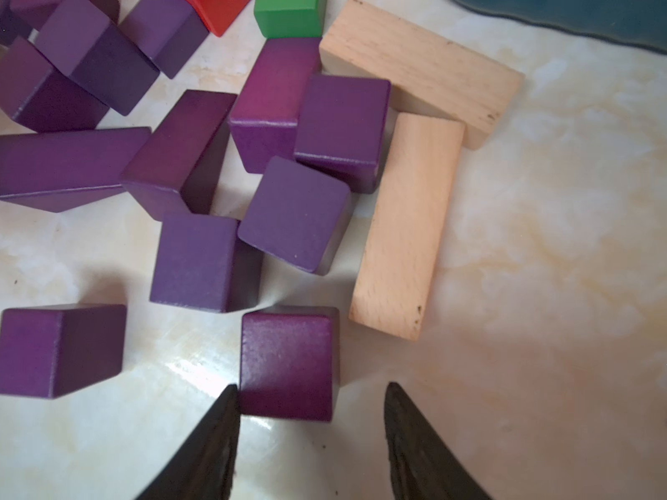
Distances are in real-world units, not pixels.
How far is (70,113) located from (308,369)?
0.159 meters

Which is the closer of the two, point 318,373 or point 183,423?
point 318,373

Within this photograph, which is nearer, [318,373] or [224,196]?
[318,373]

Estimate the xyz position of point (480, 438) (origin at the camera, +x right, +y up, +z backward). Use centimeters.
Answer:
(5.1, -6.2, -10.7)

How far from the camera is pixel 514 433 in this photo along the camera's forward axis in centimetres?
10.6

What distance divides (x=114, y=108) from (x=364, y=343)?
16.0cm

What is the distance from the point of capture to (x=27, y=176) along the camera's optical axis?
0.368ft

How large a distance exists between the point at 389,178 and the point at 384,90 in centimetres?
2.7

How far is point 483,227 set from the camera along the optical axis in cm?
11.4

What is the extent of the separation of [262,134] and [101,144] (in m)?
0.084

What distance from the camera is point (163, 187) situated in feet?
0.341

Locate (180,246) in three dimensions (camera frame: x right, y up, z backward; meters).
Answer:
(-0.054, 0.001, -0.094)

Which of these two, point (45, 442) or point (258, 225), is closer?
point (258, 225)

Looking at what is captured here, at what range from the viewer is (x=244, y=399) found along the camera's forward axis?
3.40 inches

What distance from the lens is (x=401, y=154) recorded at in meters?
0.105

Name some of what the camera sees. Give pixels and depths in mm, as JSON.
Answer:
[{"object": "purple cube", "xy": [287, 363], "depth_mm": 86}]

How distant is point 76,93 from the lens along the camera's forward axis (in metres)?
0.120

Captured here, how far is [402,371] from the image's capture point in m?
0.111
